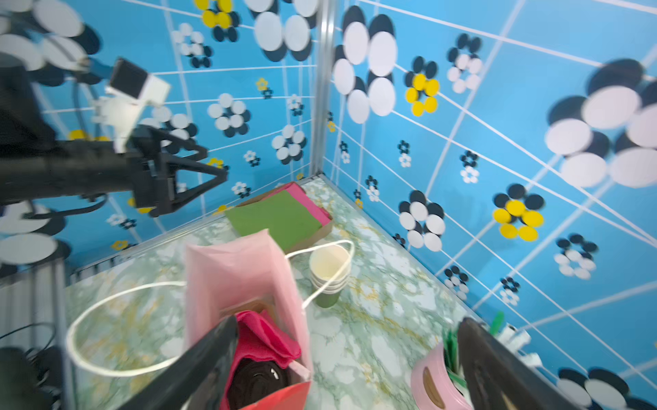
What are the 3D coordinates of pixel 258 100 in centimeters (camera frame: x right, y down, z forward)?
(-24.0, -27.3, 66.9)

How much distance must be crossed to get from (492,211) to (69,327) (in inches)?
34.86

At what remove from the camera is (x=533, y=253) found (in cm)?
48.7

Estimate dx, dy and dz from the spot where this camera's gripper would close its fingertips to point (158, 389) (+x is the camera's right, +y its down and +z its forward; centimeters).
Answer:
(-5.4, 0.0, -2.9)

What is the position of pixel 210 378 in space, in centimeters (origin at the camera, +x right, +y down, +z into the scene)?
(-4.9, 6.1, 8.5)

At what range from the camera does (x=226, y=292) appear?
0.43 meters

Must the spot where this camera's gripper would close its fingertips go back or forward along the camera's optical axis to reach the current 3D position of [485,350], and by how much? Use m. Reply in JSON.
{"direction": "back", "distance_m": 0.024}

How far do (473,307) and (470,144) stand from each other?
426 mm

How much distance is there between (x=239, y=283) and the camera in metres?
0.43

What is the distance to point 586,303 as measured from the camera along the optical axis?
449 mm

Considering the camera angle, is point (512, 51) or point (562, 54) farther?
point (512, 51)

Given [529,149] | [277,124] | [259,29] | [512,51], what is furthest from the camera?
[277,124]

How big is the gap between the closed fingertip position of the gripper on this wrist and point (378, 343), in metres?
0.51

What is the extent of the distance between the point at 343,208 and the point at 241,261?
47.9 cm

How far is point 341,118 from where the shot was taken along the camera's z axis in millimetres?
773

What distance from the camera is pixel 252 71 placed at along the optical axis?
61.5 cm

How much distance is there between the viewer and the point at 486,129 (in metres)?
0.47

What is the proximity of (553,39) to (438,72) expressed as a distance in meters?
0.19

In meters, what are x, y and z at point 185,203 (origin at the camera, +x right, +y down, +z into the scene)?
(-0.197, 0.004, 0.290)

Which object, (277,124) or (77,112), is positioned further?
(277,124)

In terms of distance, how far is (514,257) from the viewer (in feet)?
1.70

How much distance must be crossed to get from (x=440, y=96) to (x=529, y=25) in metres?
0.17

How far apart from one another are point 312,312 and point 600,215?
576 mm

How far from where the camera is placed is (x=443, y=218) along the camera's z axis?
2.021 feet

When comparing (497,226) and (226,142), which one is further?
(226,142)

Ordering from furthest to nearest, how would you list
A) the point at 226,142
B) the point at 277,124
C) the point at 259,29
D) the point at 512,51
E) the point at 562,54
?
the point at 277,124, the point at 226,142, the point at 259,29, the point at 512,51, the point at 562,54

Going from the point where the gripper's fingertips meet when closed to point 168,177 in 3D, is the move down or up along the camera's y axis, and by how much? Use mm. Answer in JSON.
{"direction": "up", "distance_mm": 76}
